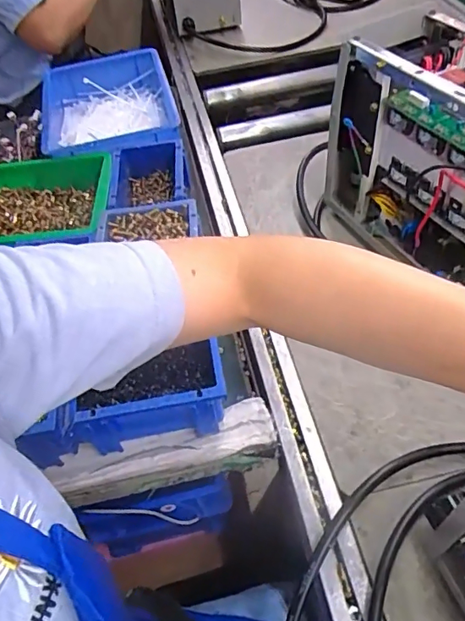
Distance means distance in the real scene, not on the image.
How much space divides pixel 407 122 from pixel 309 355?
0.900 ft

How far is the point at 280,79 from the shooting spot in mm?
1004

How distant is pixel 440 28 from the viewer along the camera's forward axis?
0.56 meters

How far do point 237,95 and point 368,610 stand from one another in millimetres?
935

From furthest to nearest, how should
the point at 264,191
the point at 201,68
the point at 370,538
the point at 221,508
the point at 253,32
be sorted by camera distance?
the point at 253,32 → the point at 201,68 → the point at 264,191 → the point at 221,508 → the point at 370,538

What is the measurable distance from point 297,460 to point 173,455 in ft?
0.40

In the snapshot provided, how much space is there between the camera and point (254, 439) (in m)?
0.47

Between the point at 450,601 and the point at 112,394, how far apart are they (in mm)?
346

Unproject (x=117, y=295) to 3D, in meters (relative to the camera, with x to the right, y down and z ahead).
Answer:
(-0.065, -0.008, 0.275)

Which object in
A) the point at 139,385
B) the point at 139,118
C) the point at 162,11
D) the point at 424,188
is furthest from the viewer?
the point at 162,11

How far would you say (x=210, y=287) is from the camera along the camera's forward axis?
0.30 metres

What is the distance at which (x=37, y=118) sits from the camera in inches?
36.57

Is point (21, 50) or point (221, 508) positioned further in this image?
point (21, 50)

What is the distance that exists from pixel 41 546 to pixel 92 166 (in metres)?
0.59

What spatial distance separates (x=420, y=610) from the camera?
403mm

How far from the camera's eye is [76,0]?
107.8 cm

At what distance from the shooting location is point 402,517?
1.457 ft

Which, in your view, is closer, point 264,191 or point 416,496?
point 416,496

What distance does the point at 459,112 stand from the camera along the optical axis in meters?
0.46

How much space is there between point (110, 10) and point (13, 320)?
1.68 m

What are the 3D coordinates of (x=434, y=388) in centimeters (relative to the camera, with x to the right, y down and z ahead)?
(21.5, 8.4, 51.9)

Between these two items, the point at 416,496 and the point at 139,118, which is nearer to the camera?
the point at 416,496

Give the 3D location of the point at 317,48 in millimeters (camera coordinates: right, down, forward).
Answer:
(181, -556, 1033)
